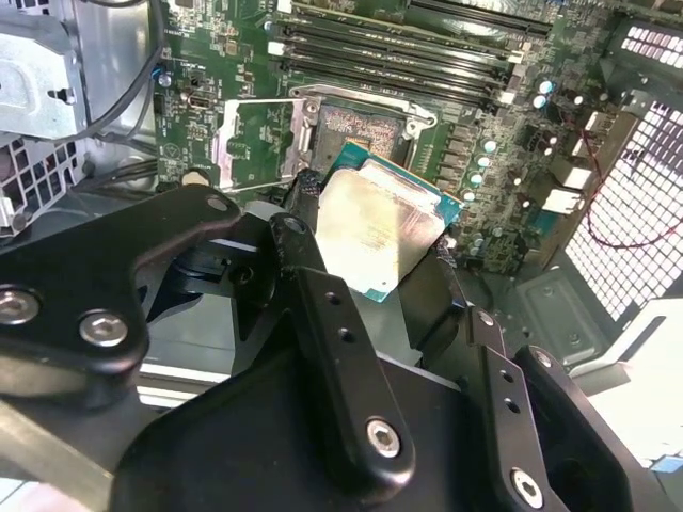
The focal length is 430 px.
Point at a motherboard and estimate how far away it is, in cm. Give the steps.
Location: (463, 93)
Edge pixels: (157, 137), (607, 137)
Size in pixels = 607 - 157 = 450 px
Actual size ≈ 31.2 cm
Distance from the camera = focal length · actual size / size in pixels = 430 · 31.2 / 450 = 29.8 cm
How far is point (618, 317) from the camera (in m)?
0.25
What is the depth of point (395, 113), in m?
0.29
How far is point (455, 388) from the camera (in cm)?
8.7
